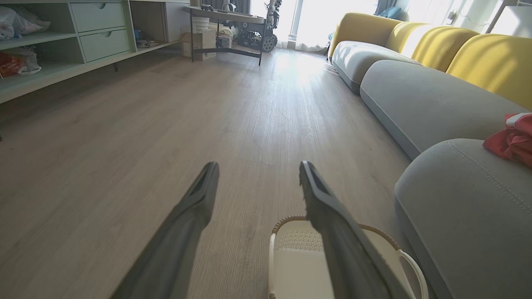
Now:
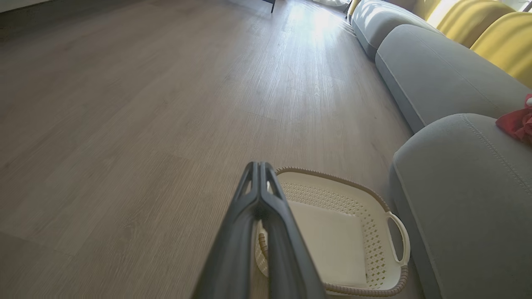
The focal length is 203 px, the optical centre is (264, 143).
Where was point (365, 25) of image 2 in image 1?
[345, 64]
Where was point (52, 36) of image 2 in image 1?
[60, 111]
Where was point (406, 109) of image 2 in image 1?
[398, 137]
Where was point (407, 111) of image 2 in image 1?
[400, 138]
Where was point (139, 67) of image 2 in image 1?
[142, 131]
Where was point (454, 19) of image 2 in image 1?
[425, 48]
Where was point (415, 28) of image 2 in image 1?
[391, 62]
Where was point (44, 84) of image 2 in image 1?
[52, 157]
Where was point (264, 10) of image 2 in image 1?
[252, 64]
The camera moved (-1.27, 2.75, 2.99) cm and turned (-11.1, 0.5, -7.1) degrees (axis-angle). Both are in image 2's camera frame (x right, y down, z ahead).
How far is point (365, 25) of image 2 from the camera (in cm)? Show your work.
Match in image 1: (345, 64)
Lens distortion: small
Corrected for the turn = (345, 64) rotated by (11.1, -0.5, 7.1) degrees = (363, 27)
Shift in x = 363 - 365 = -2 px, too small to triangulate
Depth ≈ 186.1 cm
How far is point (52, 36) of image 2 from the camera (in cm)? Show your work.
Match in image 1: (60, 111)
Lens distortion: too large to triangulate
Depth ≈ 94.2 cm
